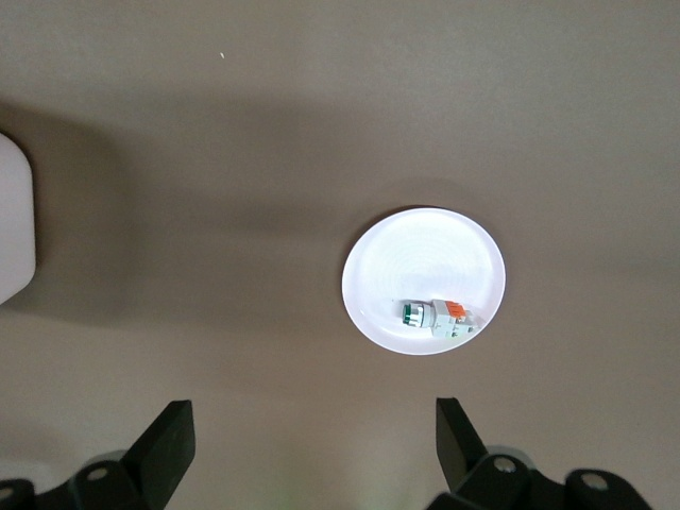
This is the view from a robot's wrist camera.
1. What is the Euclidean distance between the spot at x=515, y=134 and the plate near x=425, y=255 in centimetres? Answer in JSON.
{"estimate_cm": 15.9}
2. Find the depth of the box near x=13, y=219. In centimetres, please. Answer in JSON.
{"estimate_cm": 42.3}
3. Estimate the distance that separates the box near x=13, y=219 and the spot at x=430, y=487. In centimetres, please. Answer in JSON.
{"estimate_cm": 63.9}
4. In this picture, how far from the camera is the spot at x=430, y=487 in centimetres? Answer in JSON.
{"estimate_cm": 61.1}
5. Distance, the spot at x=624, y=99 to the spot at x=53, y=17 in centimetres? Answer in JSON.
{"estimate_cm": 57.0}
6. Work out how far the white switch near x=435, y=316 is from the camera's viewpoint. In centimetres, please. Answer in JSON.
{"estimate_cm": 46.7}
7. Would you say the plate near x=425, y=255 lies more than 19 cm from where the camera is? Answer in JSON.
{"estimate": true}
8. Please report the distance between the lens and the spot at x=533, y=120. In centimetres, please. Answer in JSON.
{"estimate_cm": 41.8}
